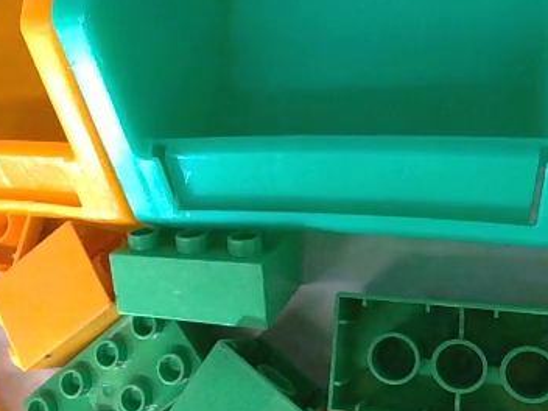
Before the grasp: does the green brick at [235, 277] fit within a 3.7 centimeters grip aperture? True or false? True
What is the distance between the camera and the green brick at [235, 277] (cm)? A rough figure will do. 16
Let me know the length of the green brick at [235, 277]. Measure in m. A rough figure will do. 0.06
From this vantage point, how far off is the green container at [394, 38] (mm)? 187
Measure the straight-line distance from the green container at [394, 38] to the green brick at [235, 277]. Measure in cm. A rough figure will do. 9
